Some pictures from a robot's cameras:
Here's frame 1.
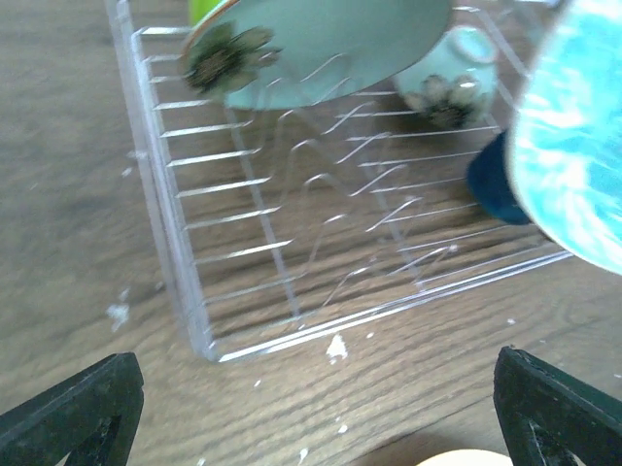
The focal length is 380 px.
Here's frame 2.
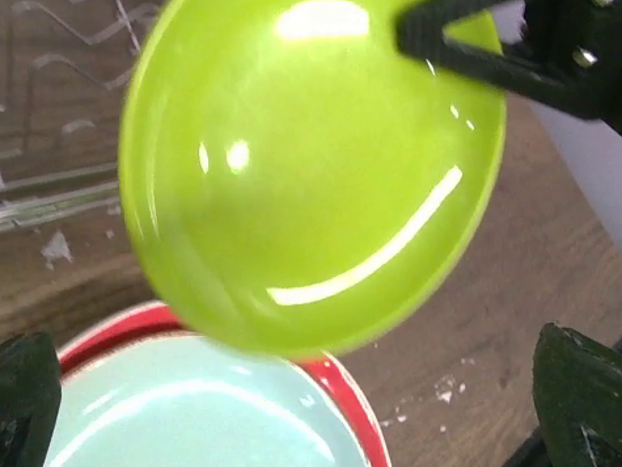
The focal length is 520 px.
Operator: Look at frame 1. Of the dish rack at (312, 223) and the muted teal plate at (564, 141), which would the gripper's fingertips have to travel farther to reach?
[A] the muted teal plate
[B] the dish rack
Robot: B
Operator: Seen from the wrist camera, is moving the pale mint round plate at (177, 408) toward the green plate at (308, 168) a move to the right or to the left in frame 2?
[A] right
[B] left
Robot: A
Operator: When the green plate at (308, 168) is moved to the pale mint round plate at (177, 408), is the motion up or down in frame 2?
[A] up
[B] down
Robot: B
